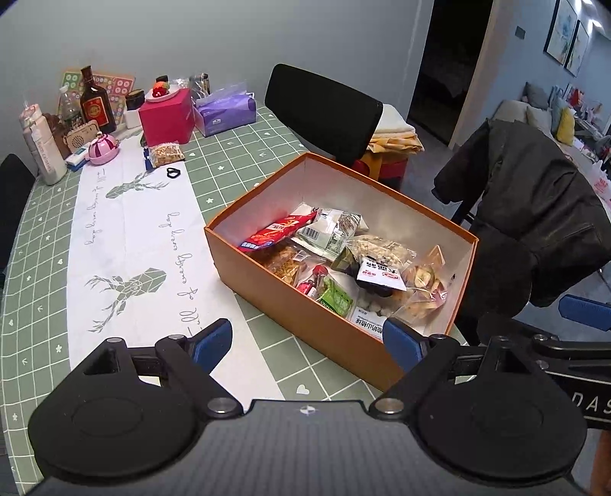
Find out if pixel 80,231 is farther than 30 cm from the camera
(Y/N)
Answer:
Y
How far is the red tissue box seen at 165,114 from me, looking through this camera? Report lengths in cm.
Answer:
56.6
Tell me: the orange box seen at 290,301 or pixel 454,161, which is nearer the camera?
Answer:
orange box seen at 290,301
